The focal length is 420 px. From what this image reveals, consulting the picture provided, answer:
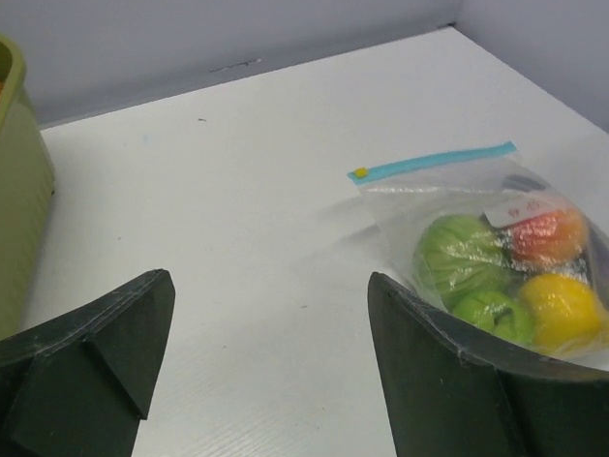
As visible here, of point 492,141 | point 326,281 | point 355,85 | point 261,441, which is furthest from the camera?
point 355,85

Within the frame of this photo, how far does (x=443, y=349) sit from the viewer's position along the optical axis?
0.081m

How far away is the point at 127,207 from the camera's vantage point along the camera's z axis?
492mm

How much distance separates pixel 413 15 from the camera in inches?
32.90

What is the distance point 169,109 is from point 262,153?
6.38 inches

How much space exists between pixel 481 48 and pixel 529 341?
65.9 cm

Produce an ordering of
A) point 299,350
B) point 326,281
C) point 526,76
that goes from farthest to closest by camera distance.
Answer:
1. point 526,76
2. point 326,281
3. point 299,350

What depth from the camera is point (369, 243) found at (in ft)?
1.644

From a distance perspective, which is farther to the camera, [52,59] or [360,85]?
[360,85]

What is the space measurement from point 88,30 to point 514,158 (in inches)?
24.36

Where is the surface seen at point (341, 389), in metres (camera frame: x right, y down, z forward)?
(0.034, 0.150, 0.391)

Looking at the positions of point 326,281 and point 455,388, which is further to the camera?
point 326,281

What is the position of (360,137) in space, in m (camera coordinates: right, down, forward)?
(0.081, -0.133, 0.619)

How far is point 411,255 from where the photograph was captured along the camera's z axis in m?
0.475

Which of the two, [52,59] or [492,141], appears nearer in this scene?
[52,59]

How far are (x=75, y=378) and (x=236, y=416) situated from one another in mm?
317

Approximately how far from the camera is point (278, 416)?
370mm

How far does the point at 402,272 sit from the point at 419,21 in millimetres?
614

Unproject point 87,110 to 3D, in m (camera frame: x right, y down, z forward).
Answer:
(-0.317, -0.172, 0.595)

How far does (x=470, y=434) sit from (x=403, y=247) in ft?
1.420

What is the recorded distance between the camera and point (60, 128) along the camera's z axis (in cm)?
56.0

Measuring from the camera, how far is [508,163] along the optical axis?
1.834 ft

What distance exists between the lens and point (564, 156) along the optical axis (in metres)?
0.646
